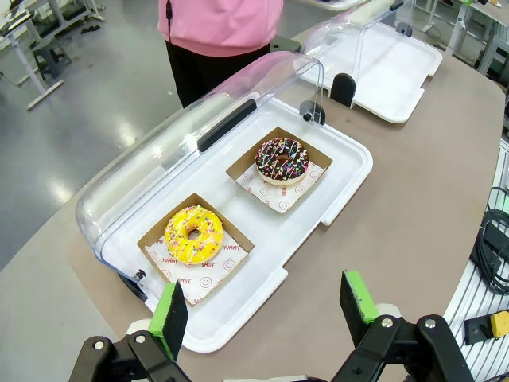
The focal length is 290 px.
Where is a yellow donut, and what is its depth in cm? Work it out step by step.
Pixel: (188, 251)
Edges: (168, 248), (220, 222)
Span in the image = sqrt((220 - 168)^2 + (248 - 222)^2) = 58 px
Physical span: about 9.2 cm
Distance from the camera = focal length * physical span / span in the image = 290 * 9.2 / 58 = 46.0 cm
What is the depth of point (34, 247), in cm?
48.6
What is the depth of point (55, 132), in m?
1.84
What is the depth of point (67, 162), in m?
1.67
